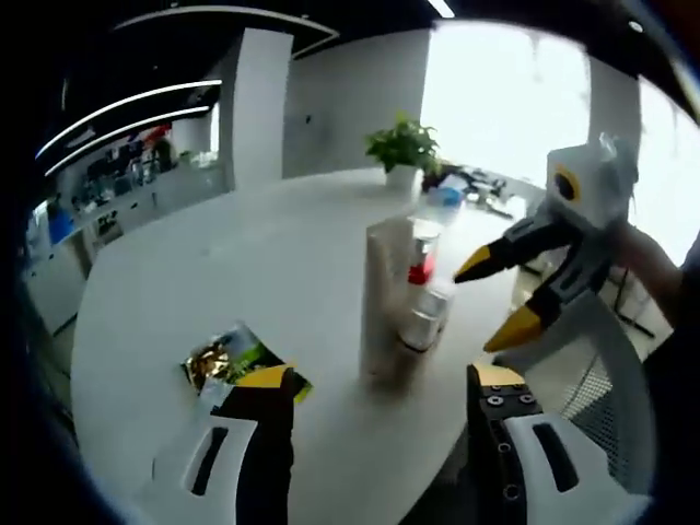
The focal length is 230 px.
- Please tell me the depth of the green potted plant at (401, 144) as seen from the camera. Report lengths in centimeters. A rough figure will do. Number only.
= 91
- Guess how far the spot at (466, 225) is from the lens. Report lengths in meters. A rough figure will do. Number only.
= 0.70
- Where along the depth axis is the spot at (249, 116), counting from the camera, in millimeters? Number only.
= 1873
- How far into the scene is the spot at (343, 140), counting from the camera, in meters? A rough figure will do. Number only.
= 2.51
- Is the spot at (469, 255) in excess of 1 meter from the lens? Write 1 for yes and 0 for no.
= 0
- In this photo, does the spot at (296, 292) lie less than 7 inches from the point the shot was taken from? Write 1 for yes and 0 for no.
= 0
